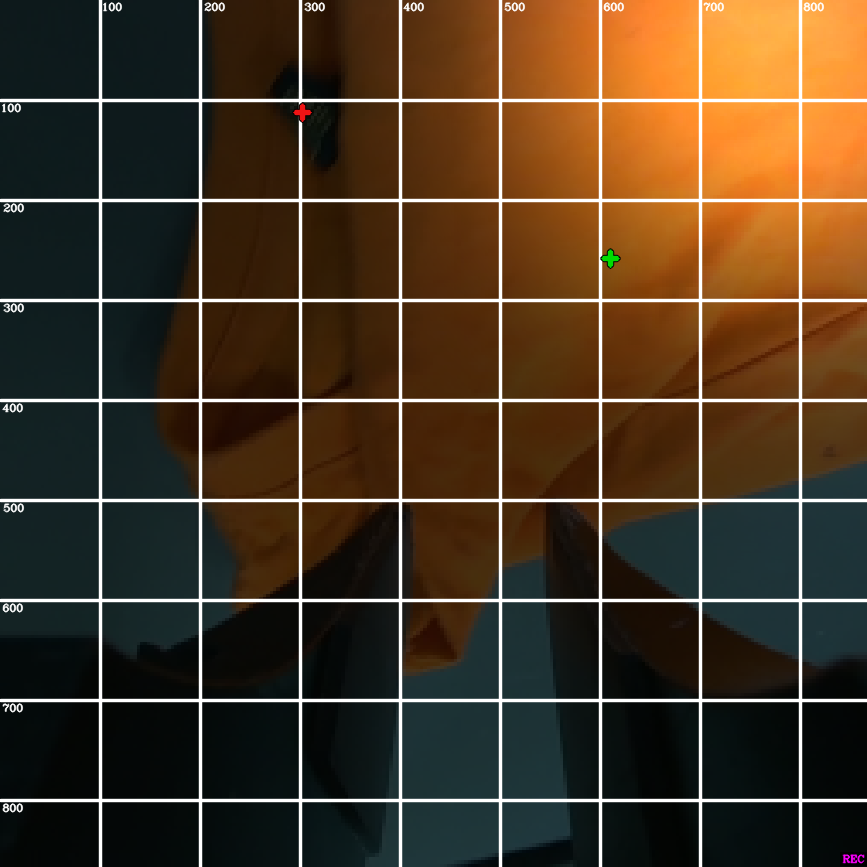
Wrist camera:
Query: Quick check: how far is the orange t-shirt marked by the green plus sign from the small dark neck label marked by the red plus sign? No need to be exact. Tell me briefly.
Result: Estimated: 8 cm.
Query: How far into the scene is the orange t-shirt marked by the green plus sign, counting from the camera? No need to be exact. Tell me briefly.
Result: Somewhere near 18 cm.
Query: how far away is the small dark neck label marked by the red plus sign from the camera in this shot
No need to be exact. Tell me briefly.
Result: Around 13 cm.
